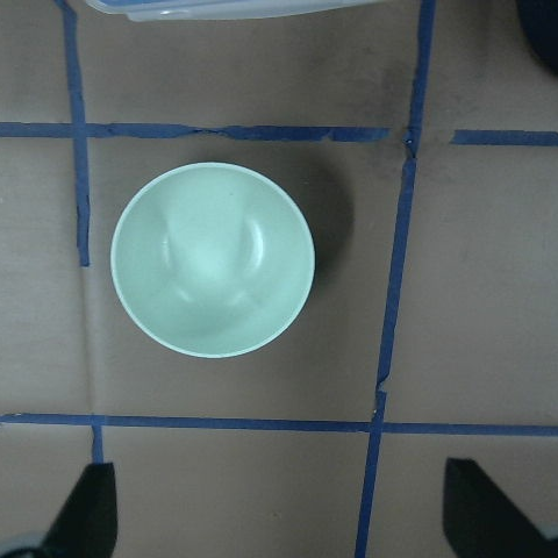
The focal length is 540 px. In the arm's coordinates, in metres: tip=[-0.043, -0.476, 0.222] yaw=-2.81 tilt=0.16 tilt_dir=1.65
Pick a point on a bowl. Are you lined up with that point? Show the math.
Bowl: at (213, 250)
Where the gripper would land: (268, 287)
Offset right in the image: about -0.038 m
Offset up in the image: about 0.024 m
Image right, in the arm's axes = (cos(yaw), sin(yaw)) = (cos(-2.81), sin(-2.81)) = (-0.946, -0.326)
Image up, in the arm's axes = (-sin(yaw), cos(yaw)) = (0.326, -0.946)
Move = offset right * image right + offset up * image up = -0.038 * (-0.946, -0.326) + 0.024 * (0.326, -0.946) = (0.044, -0.010) m
New position = tip + move = (-0.043, -0.476) + (0.044, -0.010) = (0.001, -0.486) m
Distance to move = sqrt(0.044^2 + (-0.010)^2) = 0.045 m
Lined up (within 0.02 m)? 0.045 >= 0.02, so no
